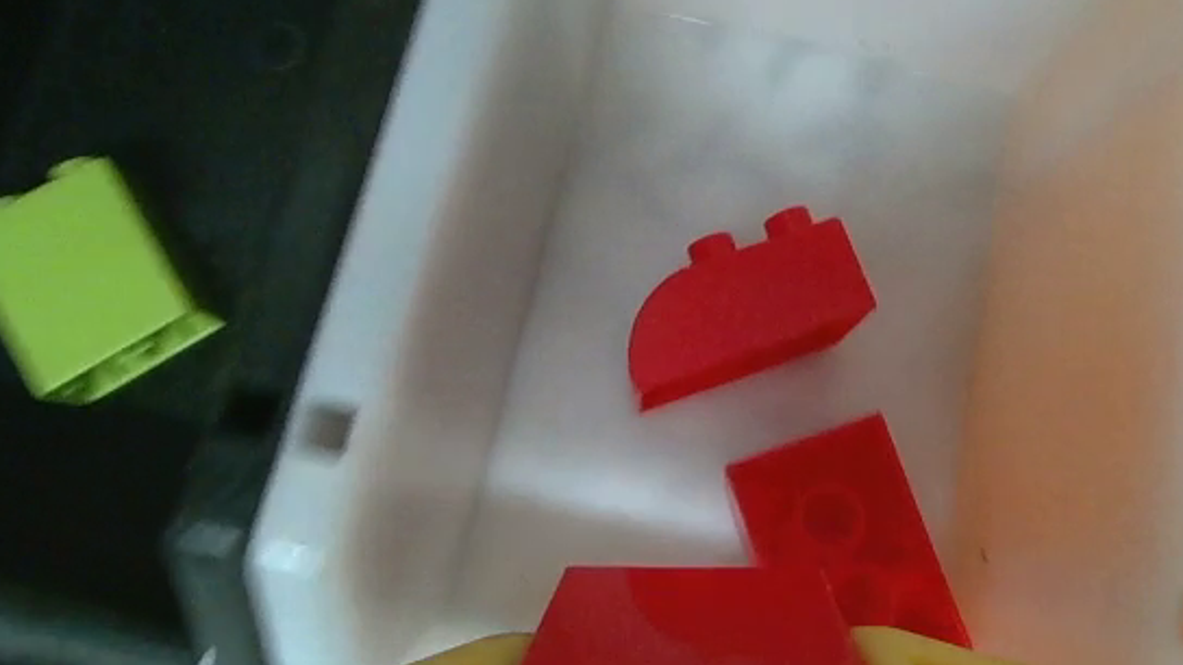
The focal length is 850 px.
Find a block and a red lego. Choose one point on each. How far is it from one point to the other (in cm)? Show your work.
Block: at (85, 298), depth ≈ 16.4 cm
Red lego: at (749, 309), depth ≈ 15.9 cm
Offset across the image ≈ 12.9 cm
Depth offset = 16.4 - 15.9 = 0.5 cm
Total distance = √(offset across the image² + depth offset²) = √(12.9² + 0.5²) = 12.9 cm
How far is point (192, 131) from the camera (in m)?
0.188
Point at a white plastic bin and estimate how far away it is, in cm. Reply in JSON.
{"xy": [986, 44], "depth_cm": 18.4}
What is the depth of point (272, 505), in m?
0.101
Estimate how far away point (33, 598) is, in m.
0.130
